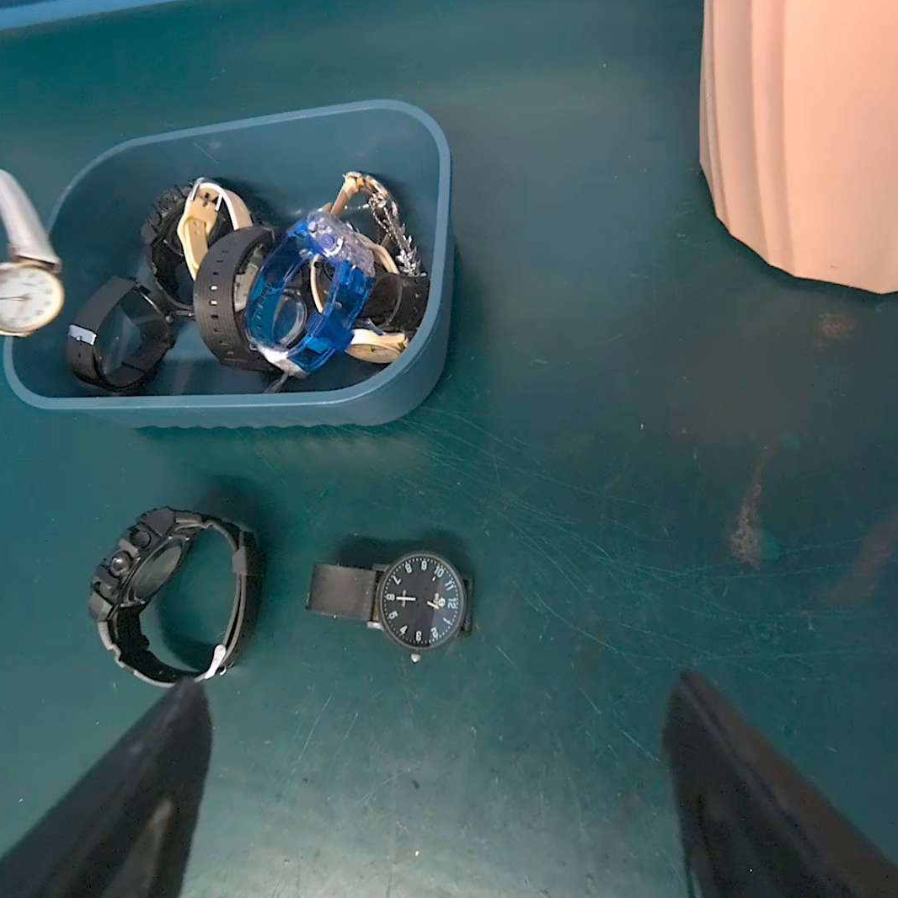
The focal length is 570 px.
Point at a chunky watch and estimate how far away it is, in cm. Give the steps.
Pixel: (414, 596)
Opposite edges: (340, 566), (470, 629)
Size in pixels = sqrt((470 - 340)**2 + (629 - 566)**2) = 144 px
Physical size ~ 6.5 cm
Depth = focal length * physical size / size in pixels = 570 * 6.5 / 144 = 25.7 cm
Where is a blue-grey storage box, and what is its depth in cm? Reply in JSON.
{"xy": [280, 157], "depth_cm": 33.5}
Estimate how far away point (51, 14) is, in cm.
55.1
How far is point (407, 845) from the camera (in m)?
0.235
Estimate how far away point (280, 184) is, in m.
0.349
